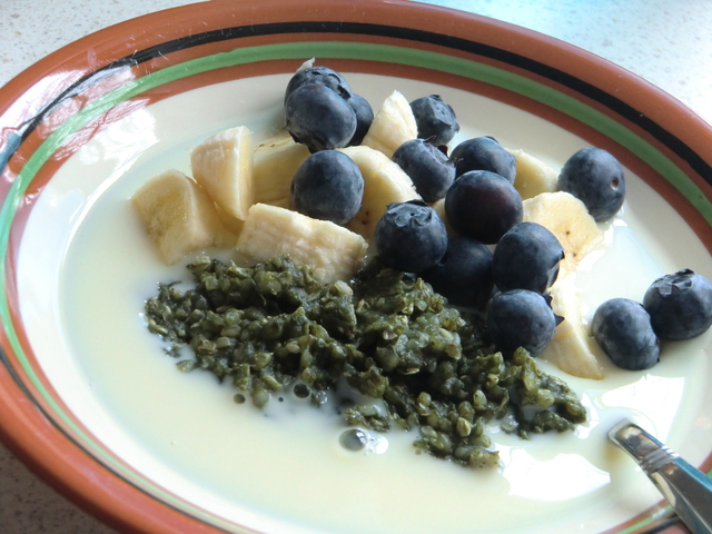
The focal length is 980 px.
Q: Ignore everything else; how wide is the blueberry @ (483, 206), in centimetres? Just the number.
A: 1.6
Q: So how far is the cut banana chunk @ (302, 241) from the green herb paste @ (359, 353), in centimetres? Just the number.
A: 2.8
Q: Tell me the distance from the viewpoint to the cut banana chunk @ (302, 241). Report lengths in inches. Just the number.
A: 7.5
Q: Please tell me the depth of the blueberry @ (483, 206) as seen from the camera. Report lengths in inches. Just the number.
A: 7.7
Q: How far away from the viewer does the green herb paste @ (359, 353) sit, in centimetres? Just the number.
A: 17.6
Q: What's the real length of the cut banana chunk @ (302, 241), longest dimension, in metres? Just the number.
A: 0.024
